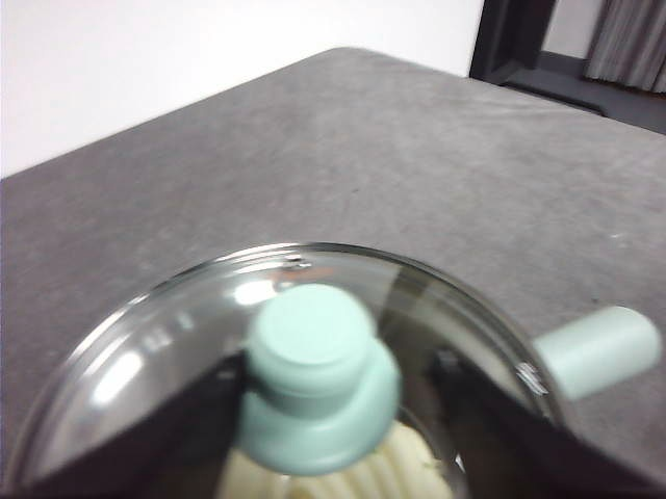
Q1. Can you tell how far the ridged bun seen at 343,481 is from the camera?
Options: 0.295 m | 0.145 m
A1. 0.145 m

Q2. Give the depth of point 26,155 relative to the camera.
Options: 0.491 m | 0.328 m
A2. 0.491 m

Q3. quick q: point 433,471 under 0.1 m from the cam?
Options: Yes | No
A3. No

Q4. How far back from the lens is point 631,327?
Options: 0.437 m | 0.205 m
A4. 0.205 m

